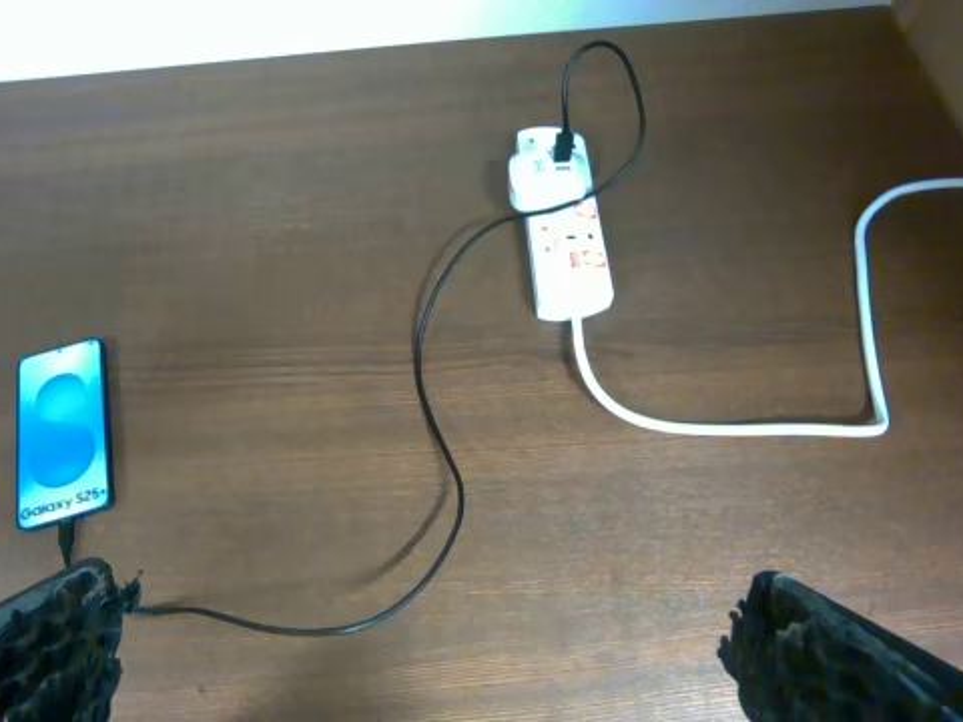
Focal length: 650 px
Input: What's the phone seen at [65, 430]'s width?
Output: 0.078 metres
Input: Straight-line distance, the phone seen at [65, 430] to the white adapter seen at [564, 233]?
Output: 0.457 metres
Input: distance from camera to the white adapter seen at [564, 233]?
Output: 0.581 metres
